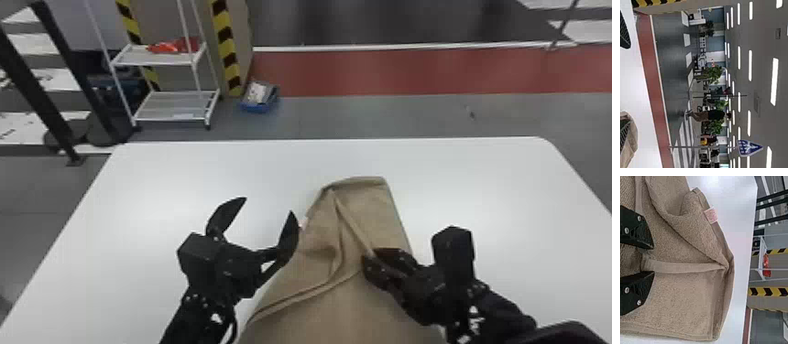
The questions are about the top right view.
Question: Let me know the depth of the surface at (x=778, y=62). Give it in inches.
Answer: 152.1 inches.

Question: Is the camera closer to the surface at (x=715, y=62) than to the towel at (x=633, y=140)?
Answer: Nope.

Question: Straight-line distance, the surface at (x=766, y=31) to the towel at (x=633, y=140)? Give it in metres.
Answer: 4.893 metres.

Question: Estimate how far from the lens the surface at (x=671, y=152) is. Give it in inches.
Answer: 144.8 inches.

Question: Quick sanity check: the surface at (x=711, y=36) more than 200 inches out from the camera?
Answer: Yep.

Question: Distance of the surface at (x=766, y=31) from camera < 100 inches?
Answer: Nope.

